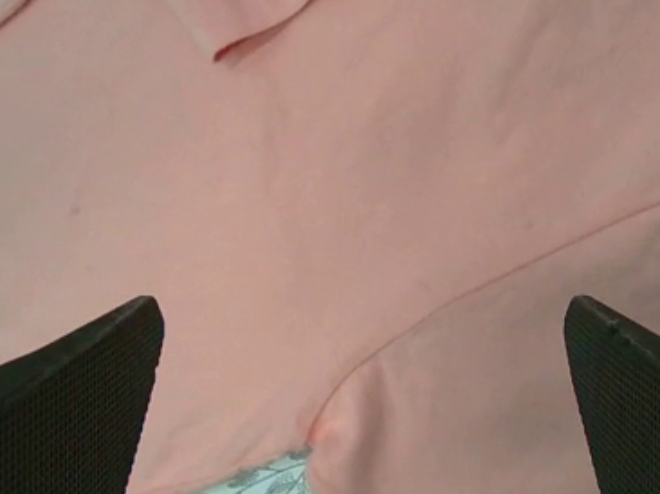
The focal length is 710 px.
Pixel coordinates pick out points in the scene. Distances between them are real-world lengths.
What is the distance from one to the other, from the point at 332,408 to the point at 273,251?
67mm

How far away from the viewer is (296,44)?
0.899ft

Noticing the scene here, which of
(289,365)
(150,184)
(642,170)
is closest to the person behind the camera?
(642,170)

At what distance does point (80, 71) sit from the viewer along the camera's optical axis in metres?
0.34

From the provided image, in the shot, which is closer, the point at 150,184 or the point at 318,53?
the point at 318,53

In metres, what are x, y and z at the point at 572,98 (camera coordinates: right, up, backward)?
(0.078, 0.048, -0.222)

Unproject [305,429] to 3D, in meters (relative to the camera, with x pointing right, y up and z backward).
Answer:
(-0.010, -0.074, -0.292)

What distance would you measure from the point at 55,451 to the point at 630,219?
0.590 ft

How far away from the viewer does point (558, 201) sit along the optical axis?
0.23 meters

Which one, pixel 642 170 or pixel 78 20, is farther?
pixel 78 20

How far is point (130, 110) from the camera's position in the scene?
324 millimetres

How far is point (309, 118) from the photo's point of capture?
275mm

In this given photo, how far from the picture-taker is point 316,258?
28.0 cm

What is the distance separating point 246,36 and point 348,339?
12.7 centimetres

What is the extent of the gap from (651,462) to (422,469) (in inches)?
6.77

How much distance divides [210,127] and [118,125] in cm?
5.5

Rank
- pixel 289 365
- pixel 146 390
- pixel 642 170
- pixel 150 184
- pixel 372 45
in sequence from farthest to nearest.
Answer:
pixel 150 184 > pixel 289 365 > pixel 372 45 > pixel 642 170 > pixel 146 390

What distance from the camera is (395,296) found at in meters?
0.26

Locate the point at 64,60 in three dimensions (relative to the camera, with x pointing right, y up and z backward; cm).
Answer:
(-12.7, 9.0, -34.3)

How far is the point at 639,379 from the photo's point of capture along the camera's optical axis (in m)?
0.11

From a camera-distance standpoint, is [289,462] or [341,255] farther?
[289,462]

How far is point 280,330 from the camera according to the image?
0.29m

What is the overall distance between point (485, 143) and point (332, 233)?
70 mm
